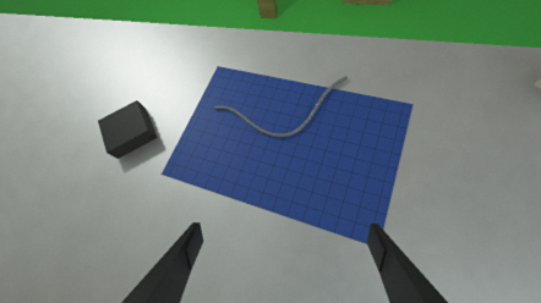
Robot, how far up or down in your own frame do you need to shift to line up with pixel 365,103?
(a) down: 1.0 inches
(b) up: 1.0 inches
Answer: (b)
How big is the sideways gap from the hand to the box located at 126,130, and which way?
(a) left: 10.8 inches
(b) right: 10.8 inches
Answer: (a)
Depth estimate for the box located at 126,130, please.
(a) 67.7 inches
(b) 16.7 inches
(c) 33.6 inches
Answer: (b)
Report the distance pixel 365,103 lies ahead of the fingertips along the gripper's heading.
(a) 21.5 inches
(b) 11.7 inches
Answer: (b)
